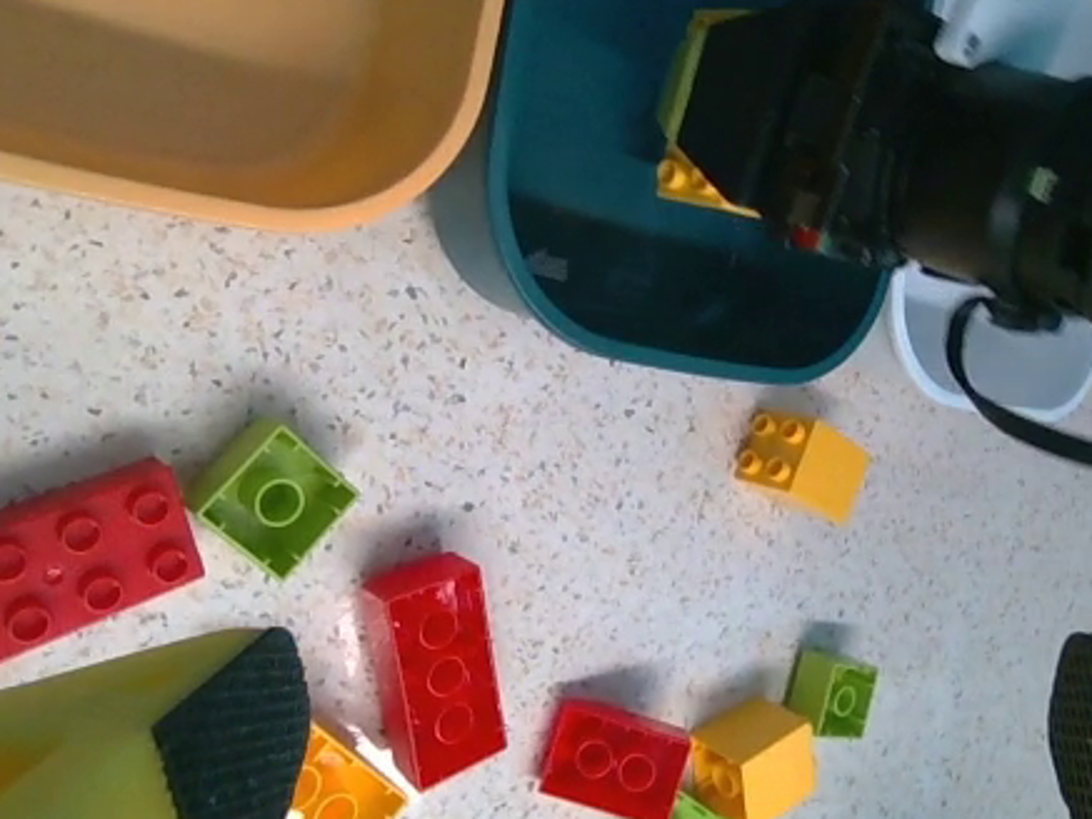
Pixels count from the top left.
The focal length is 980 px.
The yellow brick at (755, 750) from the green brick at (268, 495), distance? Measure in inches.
About 8.6 in.
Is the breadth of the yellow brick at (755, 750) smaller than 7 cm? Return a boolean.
True
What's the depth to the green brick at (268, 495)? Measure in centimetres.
About 26.5 cm.
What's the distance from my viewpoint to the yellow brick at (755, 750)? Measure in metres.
About 0.377 m.
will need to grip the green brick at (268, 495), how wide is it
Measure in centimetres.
About 3.4 cm.
